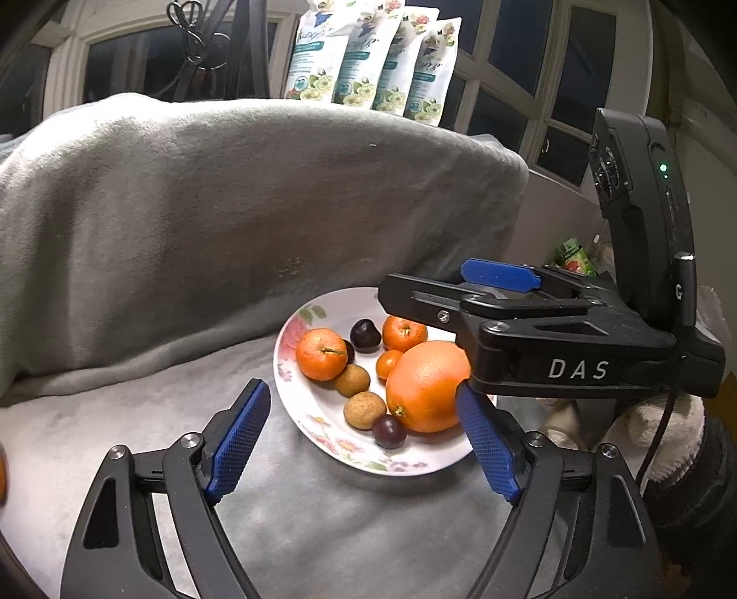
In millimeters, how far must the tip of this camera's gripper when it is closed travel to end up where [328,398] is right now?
82

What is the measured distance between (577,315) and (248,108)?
200 mm

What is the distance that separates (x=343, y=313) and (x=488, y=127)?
149.9cm

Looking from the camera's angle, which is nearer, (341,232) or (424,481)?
(424,481)

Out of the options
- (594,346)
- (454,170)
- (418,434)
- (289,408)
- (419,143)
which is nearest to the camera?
(594,346)

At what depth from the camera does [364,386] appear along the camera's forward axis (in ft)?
0.670

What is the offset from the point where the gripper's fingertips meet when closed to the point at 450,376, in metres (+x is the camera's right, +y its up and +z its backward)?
(0.056, -0.010, -0.040)

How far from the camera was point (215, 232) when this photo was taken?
0.541 feet

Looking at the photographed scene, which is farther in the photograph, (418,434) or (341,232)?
(341,232)

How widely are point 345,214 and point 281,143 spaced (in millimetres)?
82

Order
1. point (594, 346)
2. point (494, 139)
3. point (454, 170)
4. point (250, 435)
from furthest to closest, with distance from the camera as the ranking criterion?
point (494, 139) > point (454, 170) > point (250, 435) > point (594, 346)

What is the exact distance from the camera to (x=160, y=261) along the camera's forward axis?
148 millimetres

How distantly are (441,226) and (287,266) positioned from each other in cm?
16.8

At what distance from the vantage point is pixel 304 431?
0.156 meters

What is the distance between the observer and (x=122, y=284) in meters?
0.140

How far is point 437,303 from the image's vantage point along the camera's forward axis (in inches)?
4.11

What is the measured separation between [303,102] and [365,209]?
4.09 inches

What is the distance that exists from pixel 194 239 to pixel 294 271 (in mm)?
95

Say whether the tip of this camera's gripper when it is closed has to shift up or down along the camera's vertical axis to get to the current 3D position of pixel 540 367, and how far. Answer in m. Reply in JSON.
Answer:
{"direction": "up", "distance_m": 0.018}

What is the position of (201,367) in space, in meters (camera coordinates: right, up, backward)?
(-0.134, -0.051, -0.203)

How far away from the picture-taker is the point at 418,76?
1.114 feet

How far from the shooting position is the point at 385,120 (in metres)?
0.188

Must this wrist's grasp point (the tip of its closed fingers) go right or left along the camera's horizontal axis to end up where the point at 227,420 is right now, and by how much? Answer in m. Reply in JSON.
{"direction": "left", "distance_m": 0.047}

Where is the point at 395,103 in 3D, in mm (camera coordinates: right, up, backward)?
(48, 304, -344)

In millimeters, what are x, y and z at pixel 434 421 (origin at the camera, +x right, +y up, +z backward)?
(46, -74, -167)

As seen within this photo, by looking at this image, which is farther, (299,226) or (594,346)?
(299,226)

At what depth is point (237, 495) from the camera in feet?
0.450
